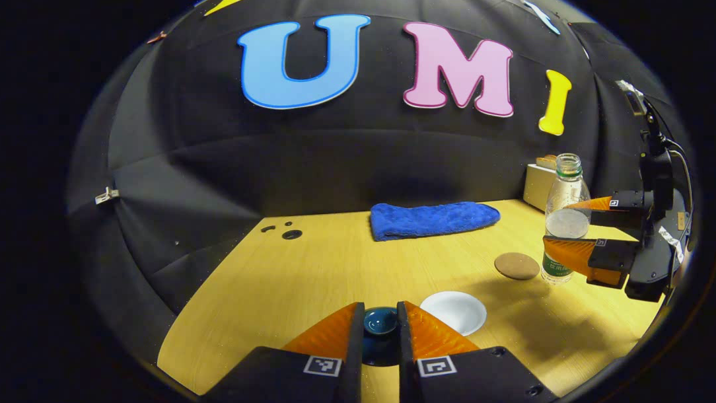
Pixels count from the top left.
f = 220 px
closer one? the dark teal teacup lid seen at <380, 323> / the pale box seen at <540, 185> dark teal teacup lid
closer to camera: the white teacup seen at <455, 312> or the round brown coaster seen at <516, 265>? white teacup
between the wooden desk seen at <297, 276> and the blue towel seen at <432, 220> which is further from camera blue towel
Which object, the spot at <432, 113> or the spot at <353, 284>, has more distance to the camera? spot at <432, 113>
